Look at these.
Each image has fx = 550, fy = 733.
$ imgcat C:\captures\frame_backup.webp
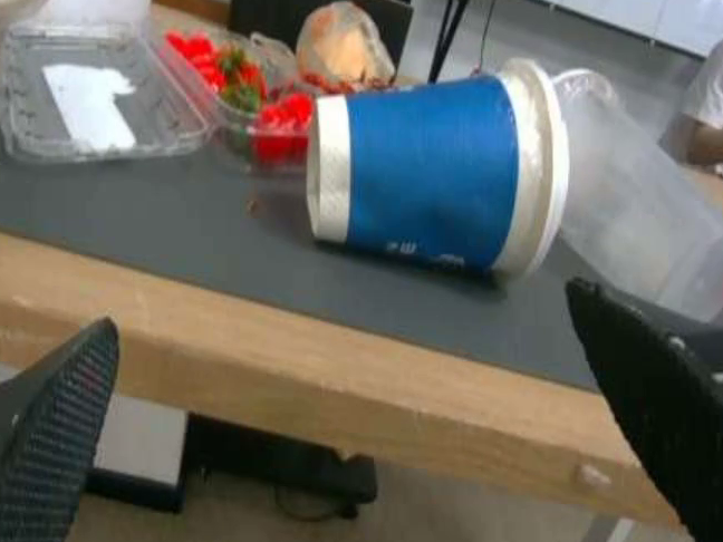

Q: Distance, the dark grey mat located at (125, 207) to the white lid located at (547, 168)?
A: 0.194 meters.
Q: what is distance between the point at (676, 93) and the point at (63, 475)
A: 3.578 meters.
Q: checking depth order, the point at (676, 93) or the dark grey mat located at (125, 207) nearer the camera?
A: The dark grey mat located at (125, 207).
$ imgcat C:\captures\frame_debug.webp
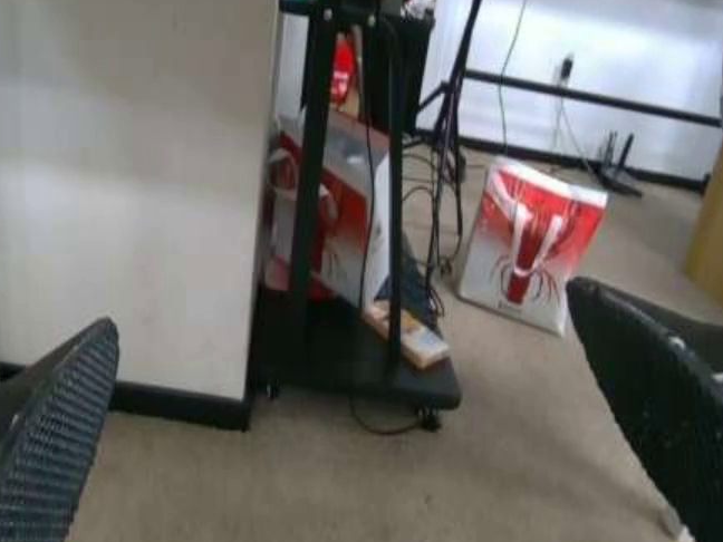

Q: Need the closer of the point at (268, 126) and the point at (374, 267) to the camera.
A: The point at (268, 126).
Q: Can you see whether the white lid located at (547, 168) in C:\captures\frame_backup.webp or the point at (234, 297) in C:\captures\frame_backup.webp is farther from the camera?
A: The white lid located at (547, 168) in C:\captures\frame_backup.webp.
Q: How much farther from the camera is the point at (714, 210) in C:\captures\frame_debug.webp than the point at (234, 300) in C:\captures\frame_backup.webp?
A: 1.823 meters.
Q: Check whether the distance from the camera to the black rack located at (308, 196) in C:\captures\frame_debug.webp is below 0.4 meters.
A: Nope.
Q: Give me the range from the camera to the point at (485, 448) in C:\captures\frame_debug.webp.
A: 1.104 meters.
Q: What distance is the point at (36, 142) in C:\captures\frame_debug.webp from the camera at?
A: 0.775 meters.
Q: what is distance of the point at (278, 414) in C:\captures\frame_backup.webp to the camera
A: 0.192 meters.
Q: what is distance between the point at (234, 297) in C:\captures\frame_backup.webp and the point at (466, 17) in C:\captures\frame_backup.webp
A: 2.858 meters.
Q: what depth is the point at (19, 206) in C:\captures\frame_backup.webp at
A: 0.210 meters.
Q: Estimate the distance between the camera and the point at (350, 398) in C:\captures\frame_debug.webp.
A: 1.124 meters.
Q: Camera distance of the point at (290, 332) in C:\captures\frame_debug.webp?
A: 1.057 meters.
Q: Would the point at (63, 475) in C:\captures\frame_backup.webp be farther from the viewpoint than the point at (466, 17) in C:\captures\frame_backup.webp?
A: Nope.
